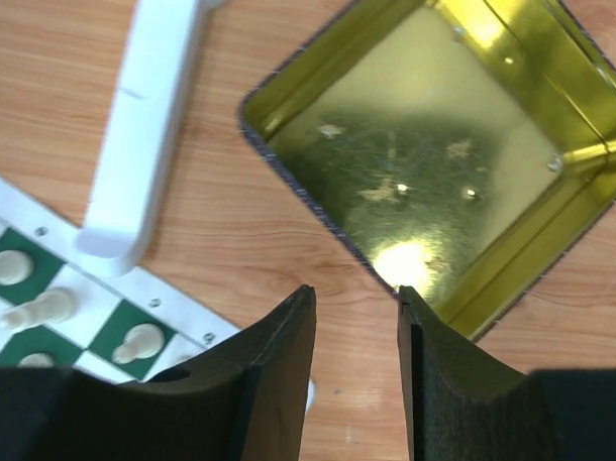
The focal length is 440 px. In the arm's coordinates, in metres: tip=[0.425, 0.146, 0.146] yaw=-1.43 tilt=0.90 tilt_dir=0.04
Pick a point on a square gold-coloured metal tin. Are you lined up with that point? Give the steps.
Square gold-coloured metal tin: pixel (424, 151)
Spot straight below the gripper: (340, 276)
Offset right in the image ≈ 0.052 m
Offset up in the image ≈ 0.077 m
Image right, in the arm's axes = (cos(yaw), sin(yaw)) = (cos(-1.43), sin(-1.43)) = (0.140, -0.990)
Image up, in the arm's axes = (-sin(yaw), cos(yaw)) = (0.990, 0.140)
Move = offset right × image right + offset up × image up = 0.052 × (0.140, -0.990) + 0.077 × (0.990, 0.140) = (0.084, -0.041) m
Target = tip + move = (0.425, 0.146) + (0.084, -0.041) = (0.509, 0.105) m
Distance to move = √(0.084² + (-0.041)²) = 0.093 m
Lined up (within 0.02 m)? 0.093 ≥ 0.02, so no
